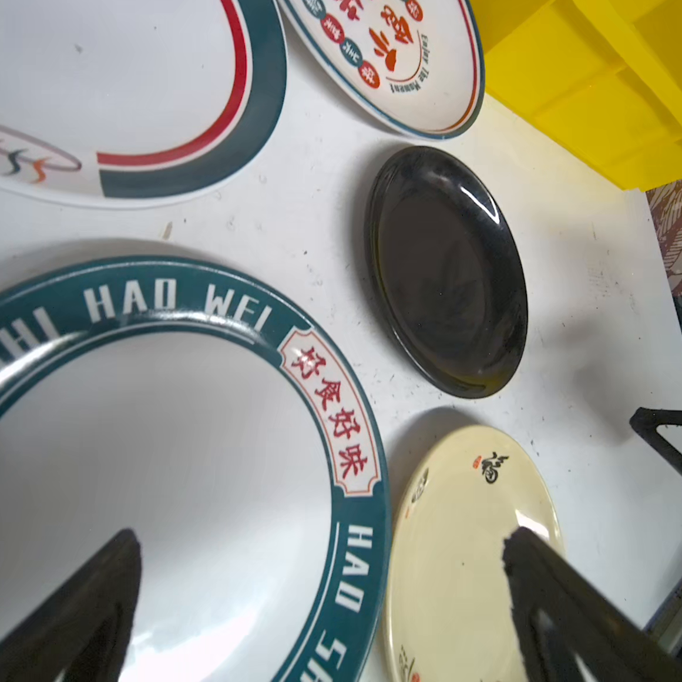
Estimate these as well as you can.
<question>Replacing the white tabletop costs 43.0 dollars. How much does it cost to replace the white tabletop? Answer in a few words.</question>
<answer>43.0 dollars</answer>
<question>How far must I push the gripper forward so the fingertips line up with the glossy round HAO WEI plate seen at x=126, y=465?</question>
<answer>4.2 cm</answer>
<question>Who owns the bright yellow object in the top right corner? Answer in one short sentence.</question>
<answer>I can't tell from the photo who owns it.</answer>
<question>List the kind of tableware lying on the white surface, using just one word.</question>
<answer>Plates</answer>
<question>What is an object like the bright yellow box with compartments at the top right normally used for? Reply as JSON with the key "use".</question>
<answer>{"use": "holding and sorting items"}</answer>
<question>In the left-right direction, how far is the glossy round HAO WEI plate seen at x=126, y=465 from the fingers?</question>
<answer>Left: 6.6 cm</answer>
